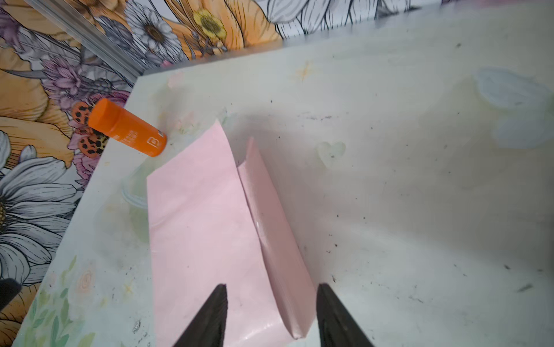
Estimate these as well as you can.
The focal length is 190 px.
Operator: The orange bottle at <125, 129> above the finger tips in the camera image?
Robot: Yes.
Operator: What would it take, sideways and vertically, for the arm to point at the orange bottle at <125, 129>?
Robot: About 0.25 metres left and 0.02 metres up.
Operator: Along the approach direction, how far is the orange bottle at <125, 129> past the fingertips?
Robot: 0.28 metres from the fingertips.
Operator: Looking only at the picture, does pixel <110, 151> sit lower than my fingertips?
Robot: No.
